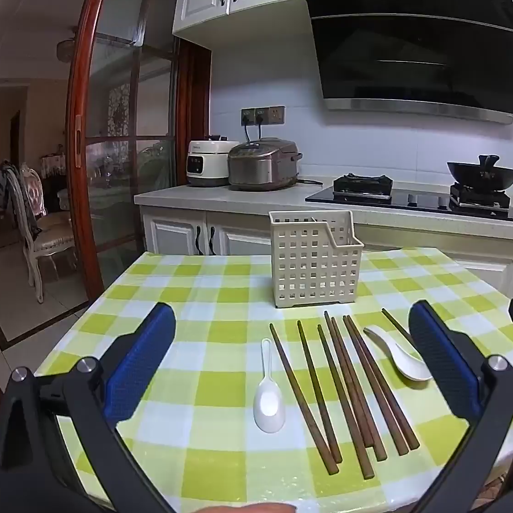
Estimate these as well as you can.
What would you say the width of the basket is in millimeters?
146 millimeters
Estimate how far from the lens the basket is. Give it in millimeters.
442 millimeters
